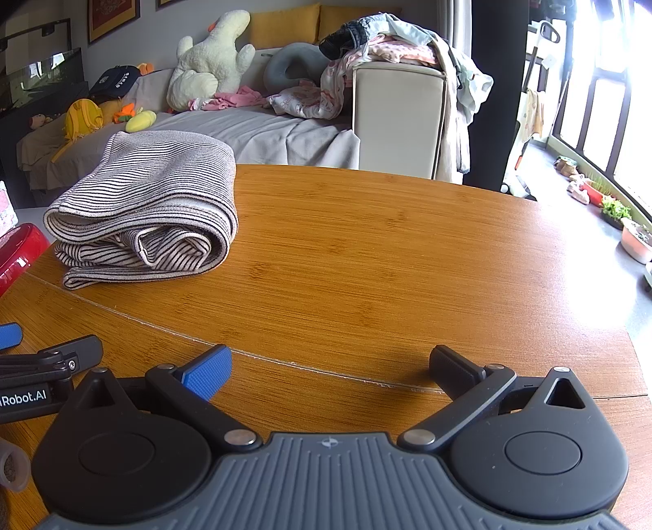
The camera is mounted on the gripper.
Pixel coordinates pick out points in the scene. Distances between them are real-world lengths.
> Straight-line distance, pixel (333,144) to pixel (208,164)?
0.613 m.
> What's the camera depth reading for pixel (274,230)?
0.250 m.
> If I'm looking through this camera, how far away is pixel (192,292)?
0.195 m.
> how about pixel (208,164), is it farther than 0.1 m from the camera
Yes.
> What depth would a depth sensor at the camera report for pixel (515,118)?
0.998 m.
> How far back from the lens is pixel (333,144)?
0.769 m.
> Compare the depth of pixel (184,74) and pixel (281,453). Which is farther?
Pixel (184,74).
